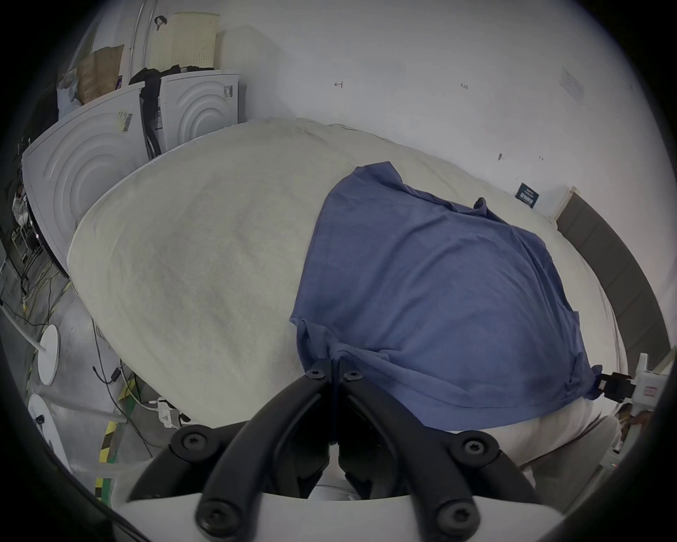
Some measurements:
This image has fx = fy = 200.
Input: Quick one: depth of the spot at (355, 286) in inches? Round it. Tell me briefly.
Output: About 8 inches from the camera.
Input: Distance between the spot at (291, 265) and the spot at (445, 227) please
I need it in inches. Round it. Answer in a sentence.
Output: It's about 11 inches.
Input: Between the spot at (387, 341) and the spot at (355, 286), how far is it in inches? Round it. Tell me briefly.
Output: Roughly 3 inches in a straight line.
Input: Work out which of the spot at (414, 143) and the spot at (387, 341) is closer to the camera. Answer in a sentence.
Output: The nearer one is the spot at (387, 341).
